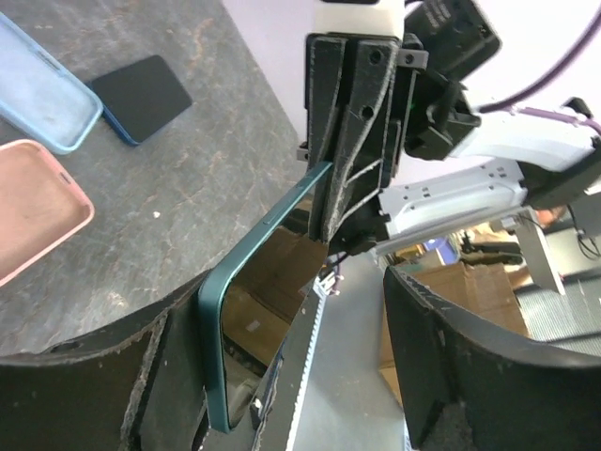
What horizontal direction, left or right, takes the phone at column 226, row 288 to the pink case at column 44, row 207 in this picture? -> left
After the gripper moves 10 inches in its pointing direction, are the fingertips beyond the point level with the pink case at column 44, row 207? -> yes
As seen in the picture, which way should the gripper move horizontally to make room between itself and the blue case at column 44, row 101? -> right
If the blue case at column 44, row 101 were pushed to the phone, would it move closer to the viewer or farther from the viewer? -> closer
